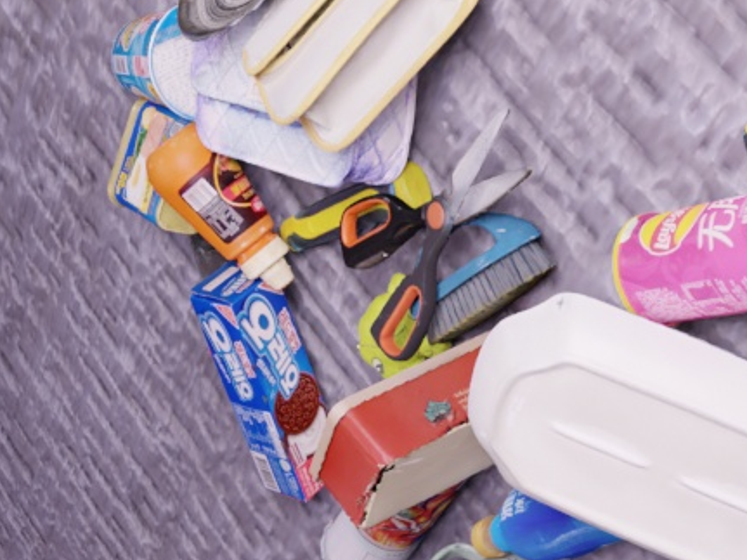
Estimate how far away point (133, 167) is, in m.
1.312
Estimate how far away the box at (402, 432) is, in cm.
111.5
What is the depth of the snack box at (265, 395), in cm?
133.3
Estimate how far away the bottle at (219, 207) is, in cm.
126.4
